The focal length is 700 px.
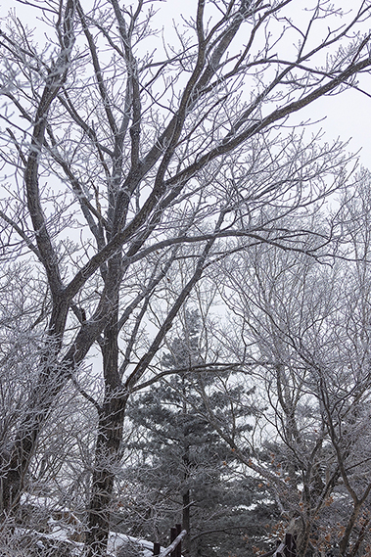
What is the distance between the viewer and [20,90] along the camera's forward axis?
4.75m

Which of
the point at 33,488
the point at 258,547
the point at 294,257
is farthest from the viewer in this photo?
the point at 258,547

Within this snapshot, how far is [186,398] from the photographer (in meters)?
21.8

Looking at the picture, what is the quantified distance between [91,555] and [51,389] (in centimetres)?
350

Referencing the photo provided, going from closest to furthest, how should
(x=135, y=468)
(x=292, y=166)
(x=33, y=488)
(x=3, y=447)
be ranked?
1. (x=3, y=447)
2. (x=33, y=488)
3. (x=292, y=166)
4. (x=135, y=468)

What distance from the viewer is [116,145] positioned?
8.16 m

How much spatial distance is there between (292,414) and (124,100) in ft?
20.4

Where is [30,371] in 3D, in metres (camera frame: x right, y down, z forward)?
(-1.38, 0.85, 6.22)

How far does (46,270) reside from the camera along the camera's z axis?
7342mm

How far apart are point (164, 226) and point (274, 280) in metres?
4.68

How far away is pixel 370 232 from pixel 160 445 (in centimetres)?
1174

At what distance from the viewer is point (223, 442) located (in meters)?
21.4

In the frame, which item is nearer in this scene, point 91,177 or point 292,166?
point 91,177

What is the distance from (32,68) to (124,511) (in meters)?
8.70

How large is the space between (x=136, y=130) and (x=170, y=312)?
13.1ft

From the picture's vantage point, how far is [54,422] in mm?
7779

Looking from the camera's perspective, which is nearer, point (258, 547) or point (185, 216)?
point (185, 216)

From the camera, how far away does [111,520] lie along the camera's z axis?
1088 cm

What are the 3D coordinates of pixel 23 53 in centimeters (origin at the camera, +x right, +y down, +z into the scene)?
(-136, -187, 613)

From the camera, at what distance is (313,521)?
29.5 ft

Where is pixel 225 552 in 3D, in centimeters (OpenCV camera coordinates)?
(131, 901, 2201)

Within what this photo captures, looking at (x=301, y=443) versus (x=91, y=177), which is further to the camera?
(x=301, y=443)

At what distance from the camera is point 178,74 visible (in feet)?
27.4
